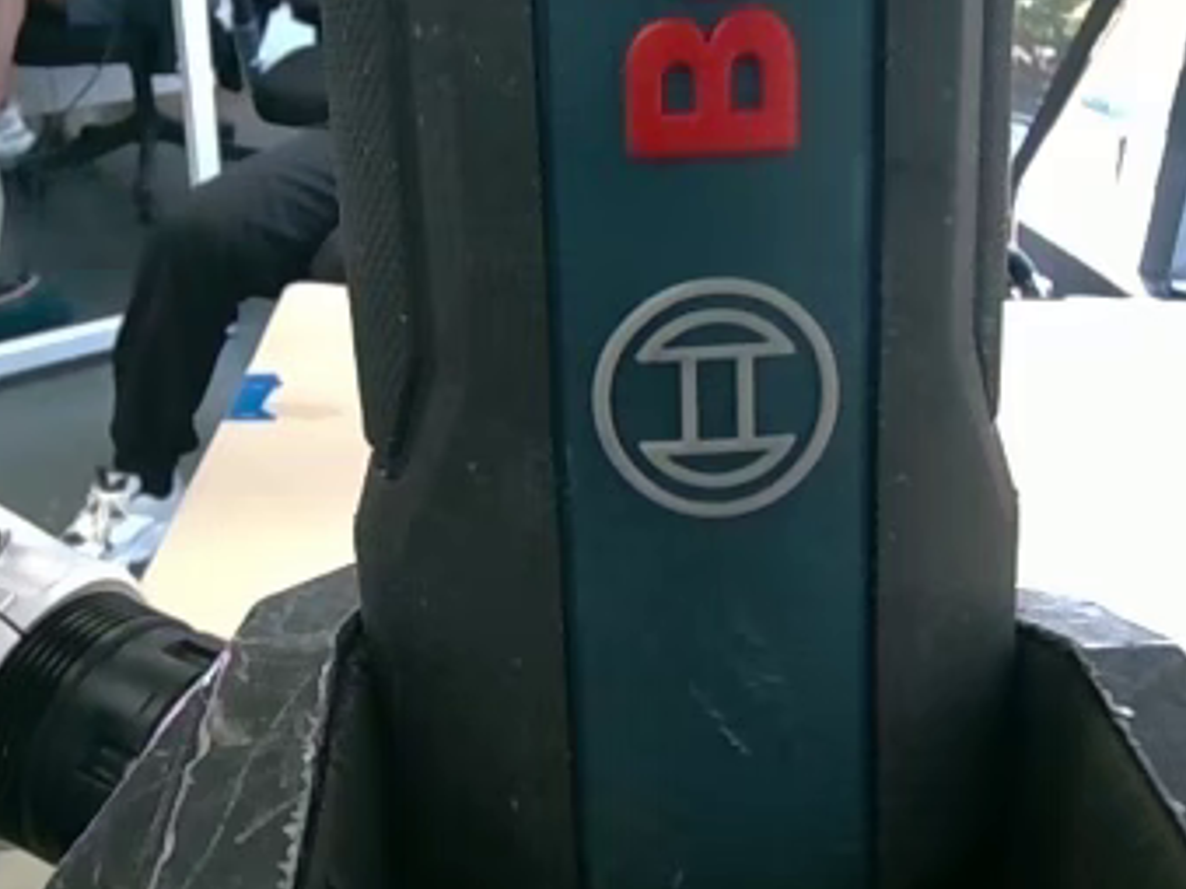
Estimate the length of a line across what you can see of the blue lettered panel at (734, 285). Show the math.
True size ~ 1.5 cm
Edge pixels: (554, 285), (872, 285)
Apparent size = 872 - 554 = 318 px
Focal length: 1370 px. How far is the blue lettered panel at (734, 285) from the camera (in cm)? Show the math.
Depth = focal length * true size / apparent size = 1370 * 1.5 / 318 = 6.5 cm
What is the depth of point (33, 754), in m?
0.262
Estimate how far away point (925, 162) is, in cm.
6.5
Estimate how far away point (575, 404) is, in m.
0.067
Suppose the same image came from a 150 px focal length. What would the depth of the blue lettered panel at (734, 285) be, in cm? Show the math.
Depth = focal length * true size / apparent size = 150 * 1.5 / 318 = 0.7 cm
